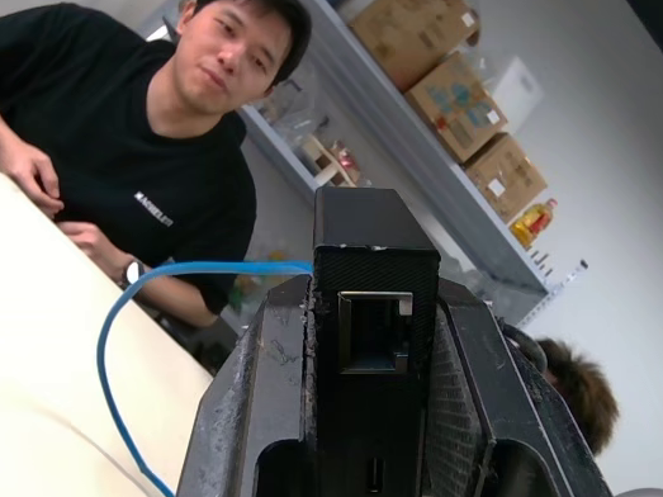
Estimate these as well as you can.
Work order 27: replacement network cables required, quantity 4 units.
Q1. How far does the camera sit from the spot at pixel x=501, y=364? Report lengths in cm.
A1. 7.0

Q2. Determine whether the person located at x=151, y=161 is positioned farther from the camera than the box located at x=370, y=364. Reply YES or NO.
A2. YES

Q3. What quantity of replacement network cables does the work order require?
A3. The work order requires 4 units.

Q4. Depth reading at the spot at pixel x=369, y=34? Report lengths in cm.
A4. 144.4

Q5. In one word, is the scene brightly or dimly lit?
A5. Brightly

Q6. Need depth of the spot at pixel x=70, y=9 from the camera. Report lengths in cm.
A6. 83.6

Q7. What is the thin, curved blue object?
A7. It is a blue cable or cord.

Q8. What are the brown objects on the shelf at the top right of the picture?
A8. They are cardboard boxes.

